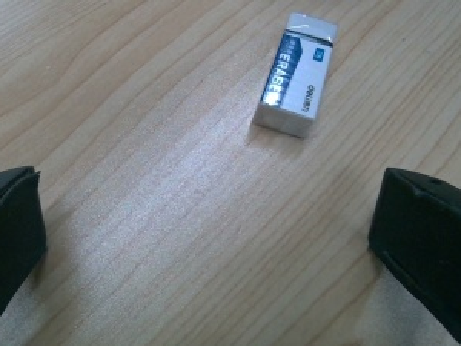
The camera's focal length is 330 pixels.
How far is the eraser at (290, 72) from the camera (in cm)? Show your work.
Actual size ≈ 1.7 cm
Endpoints: (272, 66), (323, 83)
Apparent size = sqrt((323 - 272)^2 + (83 - 66)^2) = 54 px
Depth = focal length * actual size / apparent size = 330 * 1.7 / 54 = 10.4 cm
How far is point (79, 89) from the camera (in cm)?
11.6
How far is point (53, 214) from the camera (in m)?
0.10
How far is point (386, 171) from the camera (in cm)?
8.1
